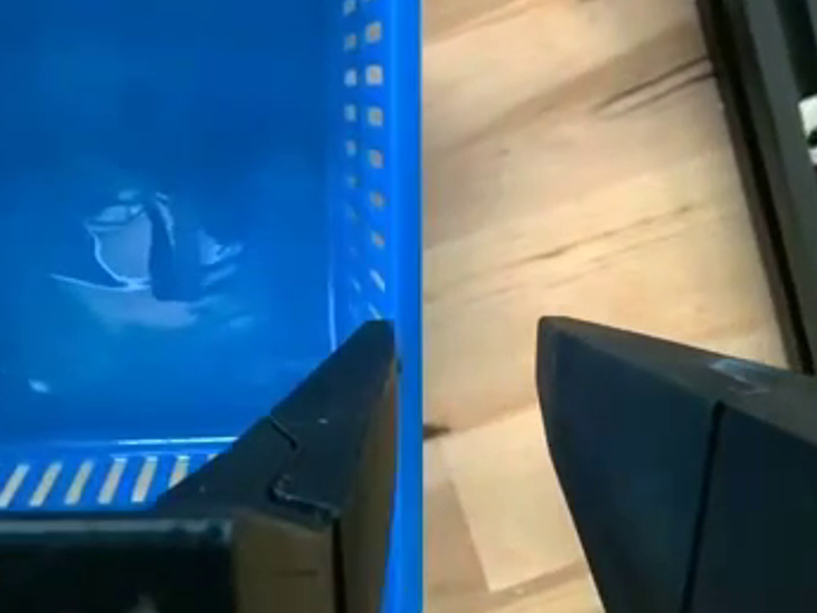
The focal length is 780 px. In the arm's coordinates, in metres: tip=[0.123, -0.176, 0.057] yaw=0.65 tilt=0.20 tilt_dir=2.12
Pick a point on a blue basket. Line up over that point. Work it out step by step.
Blue basket: pixel (22, 34)
Spot straight below the gripper: (438, 246)
Error right in the picture ~ -0.094 m
Error up in the picture ~ 0.049 m
Picture right, in the arm's axes = (cos(yaw), sin(yaw)) = (cos(0.65), sin(0.65)) = (0.796, 0.605)
Picture up, in the arm's axes = (-sin(yaw), cos(yaw)) = (-0.605, 0.796)
Move = error right * picture right + error up * picture up = -0.094 * (0.796, 0.605) + 0.049 * (-0.605, 0.796) = (-0.104, -0.018) m
Goal = tip + move = (0.123, -0.176) + (-0.104, -0.018) = (0.019, -0.194) m
Distance to move = sqrt((-0.104)**2 + (-0.018)**2) = 0.106 m
Lined up before the move (within 0.02 m)? 0.106 >= 0.02, so no
